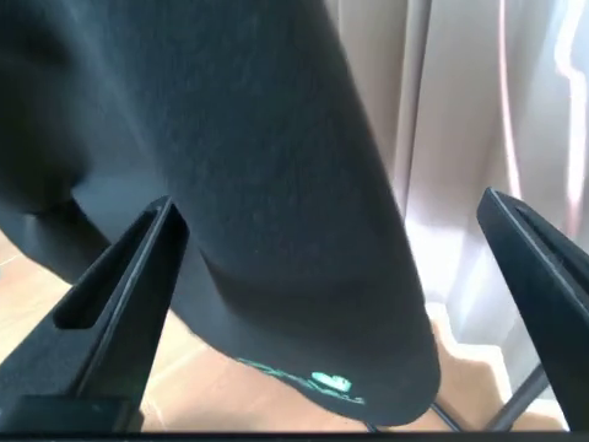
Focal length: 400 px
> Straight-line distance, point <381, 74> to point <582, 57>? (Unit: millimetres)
411mm
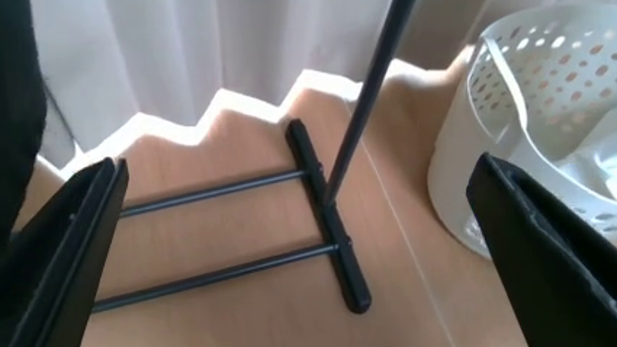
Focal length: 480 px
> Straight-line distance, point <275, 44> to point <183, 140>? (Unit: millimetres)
283mm
